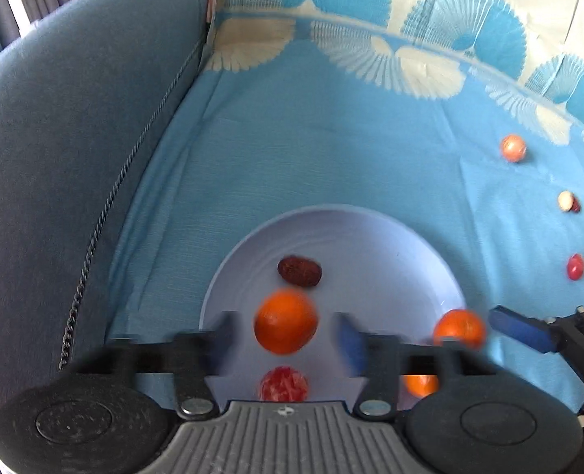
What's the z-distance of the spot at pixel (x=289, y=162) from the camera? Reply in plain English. Along the camera's viewing axis, the spot at pixel (x=289, y=162) is 29.6 cm out.
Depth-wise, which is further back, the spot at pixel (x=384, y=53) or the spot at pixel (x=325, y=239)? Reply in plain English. Of the spot at pixel (x=384, y=53) and the spot at pixel (x=325, y=239), the one sitting further away is the spot at pixel (x=384, y=53).
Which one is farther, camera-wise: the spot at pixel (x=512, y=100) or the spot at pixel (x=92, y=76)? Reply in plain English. Of the spot at pixel (x=512, y=100) and the spot at pixel (x=92, y=76), the one farther from the camera is the spot at pixel (x=512, y=100).
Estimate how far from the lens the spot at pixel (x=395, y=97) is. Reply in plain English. From the viewpoint of this photo, the spot at pixel (x=395, y=97) is 36.7 cm away.
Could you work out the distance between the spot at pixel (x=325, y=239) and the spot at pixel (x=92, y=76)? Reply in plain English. The spot at pixel (x=92, y=76) lies at a distance from the spot at pixel (x=325, y=239) of about 23.9 cm.
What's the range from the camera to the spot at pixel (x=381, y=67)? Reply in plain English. In this image, the depth of the spot at pixel (x=381, y=67) is roughly 40.1 cm.
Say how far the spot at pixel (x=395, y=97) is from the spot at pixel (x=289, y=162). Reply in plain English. Measured point to point, the spot at pixel (x=395, y=97) and the spot at pixel (x=289, y=162) are 19.9 cm apart.
